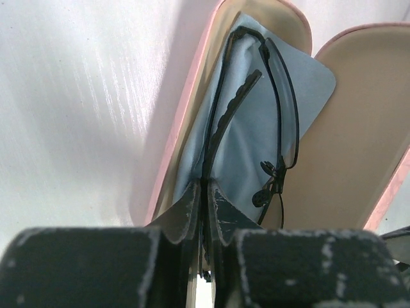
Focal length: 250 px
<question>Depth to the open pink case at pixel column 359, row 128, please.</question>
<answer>14.1 cm</answer>
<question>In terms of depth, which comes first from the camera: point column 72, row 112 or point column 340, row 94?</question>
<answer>Point column 72, row 112</answer>
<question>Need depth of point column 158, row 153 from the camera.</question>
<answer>14.5 cm</answer>
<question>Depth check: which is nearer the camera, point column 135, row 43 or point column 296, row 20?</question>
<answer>Point column 135, row 43</answer>
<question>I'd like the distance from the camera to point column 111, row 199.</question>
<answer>14.2 cm</answer>
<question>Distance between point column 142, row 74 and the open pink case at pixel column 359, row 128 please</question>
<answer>12.4 cm</answer>
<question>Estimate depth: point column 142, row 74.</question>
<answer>12.8 cm</answer>
